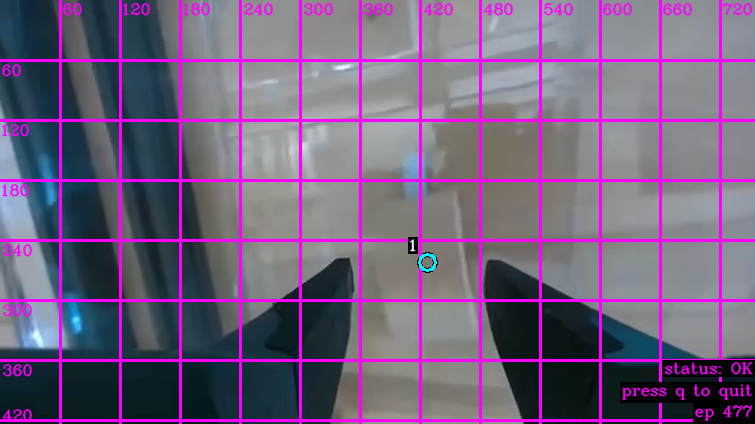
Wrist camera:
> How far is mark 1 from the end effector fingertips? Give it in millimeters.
51 mm
